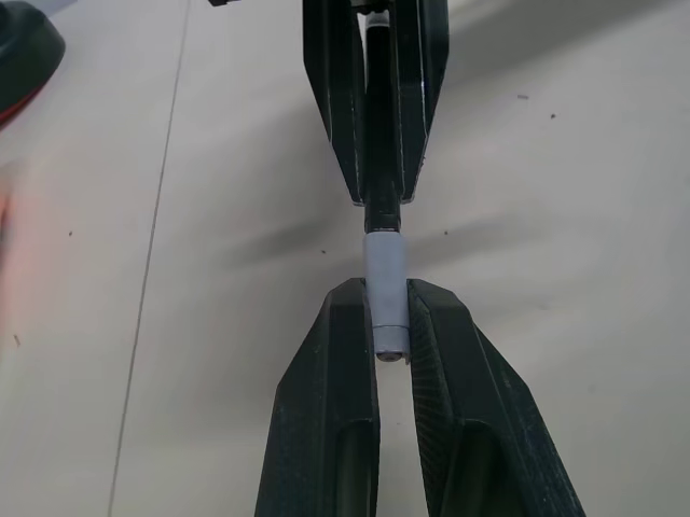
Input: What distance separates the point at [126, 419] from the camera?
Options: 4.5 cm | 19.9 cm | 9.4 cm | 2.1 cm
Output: 19.9 cm
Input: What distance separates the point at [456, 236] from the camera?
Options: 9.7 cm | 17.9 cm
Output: 17.9 cm
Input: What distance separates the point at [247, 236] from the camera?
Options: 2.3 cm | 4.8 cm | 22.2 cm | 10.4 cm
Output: 22.2 cm
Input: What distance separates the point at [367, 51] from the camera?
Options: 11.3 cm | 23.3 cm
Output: 11.3 cm
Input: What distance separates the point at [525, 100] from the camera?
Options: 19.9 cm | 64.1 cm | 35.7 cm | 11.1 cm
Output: 19.9 cm
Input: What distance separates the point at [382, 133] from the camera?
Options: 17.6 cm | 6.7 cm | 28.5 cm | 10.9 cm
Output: 10.9 cm
